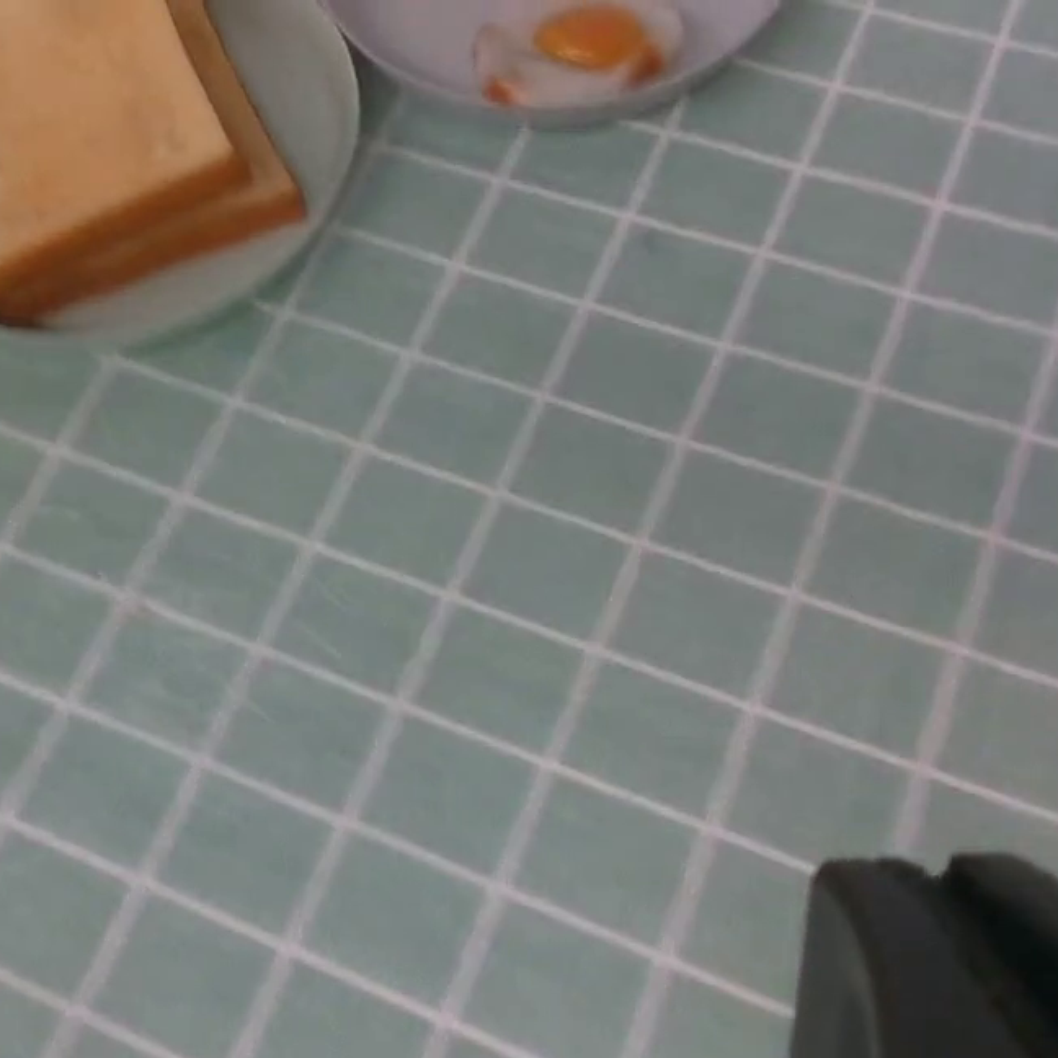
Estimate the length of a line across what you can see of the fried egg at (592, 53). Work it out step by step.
Real size ≈ 7.4 cm
Edges: (472, 53), (676, 53)
Size in the image = 676 − 472 = 204 px
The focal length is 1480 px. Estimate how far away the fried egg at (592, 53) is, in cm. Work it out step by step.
Distance = focal length × real size / size in the image = 1480 × 7.4 / 204 = 53.7 cm
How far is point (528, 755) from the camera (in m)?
0.442
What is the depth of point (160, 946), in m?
0.430
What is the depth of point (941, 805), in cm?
41.9
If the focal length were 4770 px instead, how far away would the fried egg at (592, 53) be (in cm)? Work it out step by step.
Distance = focal length × real size / size in the image = 4770 × 7.4 / 204 = 173.0 cm
